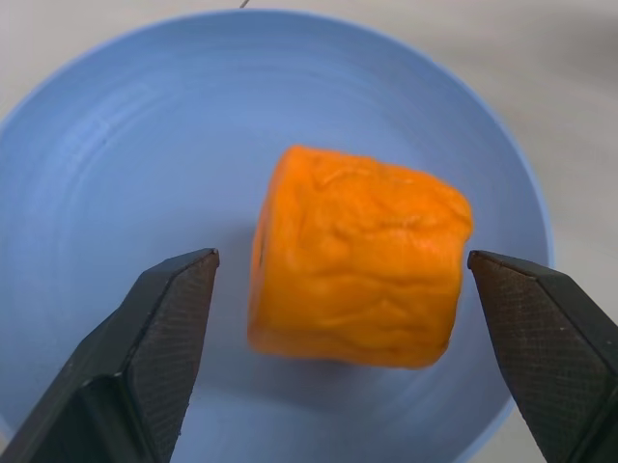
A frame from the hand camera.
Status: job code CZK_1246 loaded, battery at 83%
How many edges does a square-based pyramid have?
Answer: A square-based pyramid has eight edges.
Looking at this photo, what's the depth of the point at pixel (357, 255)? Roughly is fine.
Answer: 8 centimetres
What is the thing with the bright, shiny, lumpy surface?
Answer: an orange block-shaped object
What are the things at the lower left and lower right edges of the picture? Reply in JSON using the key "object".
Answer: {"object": "black gripper fingers"}
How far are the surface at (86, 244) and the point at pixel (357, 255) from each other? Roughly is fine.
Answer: 11 centimetres
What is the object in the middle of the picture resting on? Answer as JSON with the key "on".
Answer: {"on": "blue plate"}
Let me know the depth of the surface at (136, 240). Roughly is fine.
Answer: 15 centimetres
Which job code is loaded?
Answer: CZK_1246
